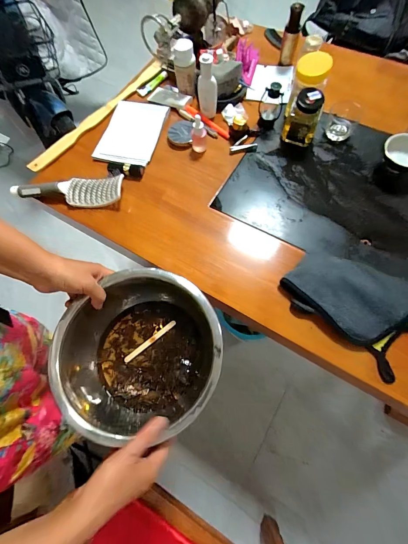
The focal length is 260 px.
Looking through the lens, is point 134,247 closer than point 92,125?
Yes

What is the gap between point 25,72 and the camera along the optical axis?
0.92 meters

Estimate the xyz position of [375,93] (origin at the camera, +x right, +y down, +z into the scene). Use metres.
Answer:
(0.437, -0.454, 0.661)

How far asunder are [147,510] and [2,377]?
0.47m

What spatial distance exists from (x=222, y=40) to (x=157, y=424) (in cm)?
92.1

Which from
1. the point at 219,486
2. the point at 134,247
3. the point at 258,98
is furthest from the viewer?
the point at 219,486

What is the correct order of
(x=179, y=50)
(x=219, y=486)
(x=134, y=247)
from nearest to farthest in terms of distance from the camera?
1. (x=134, y=247)
2. (x=179, y=50)
3. (x=219, y=486)

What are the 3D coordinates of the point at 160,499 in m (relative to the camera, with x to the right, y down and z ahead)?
(-0.105, 0.549, 0.629)

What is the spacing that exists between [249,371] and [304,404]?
229 mm

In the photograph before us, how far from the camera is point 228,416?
40.99 inches

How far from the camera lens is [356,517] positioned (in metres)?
0.94

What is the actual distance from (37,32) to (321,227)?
1.24 meters

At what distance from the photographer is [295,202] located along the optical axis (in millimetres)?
553

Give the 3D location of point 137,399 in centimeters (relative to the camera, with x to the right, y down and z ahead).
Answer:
(-11.4, 21.6, 44.2)

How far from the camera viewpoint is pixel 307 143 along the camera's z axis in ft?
1.97

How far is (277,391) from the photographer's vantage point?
1.01 meters

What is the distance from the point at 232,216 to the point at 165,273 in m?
0.20

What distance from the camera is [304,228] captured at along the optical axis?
51.9cm

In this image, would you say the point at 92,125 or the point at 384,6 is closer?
the point at 92,125

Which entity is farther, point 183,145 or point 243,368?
point 243,368

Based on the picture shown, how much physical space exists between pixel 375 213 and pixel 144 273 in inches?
18.95

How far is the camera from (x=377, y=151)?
22.70 inches

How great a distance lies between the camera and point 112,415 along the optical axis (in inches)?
16.96
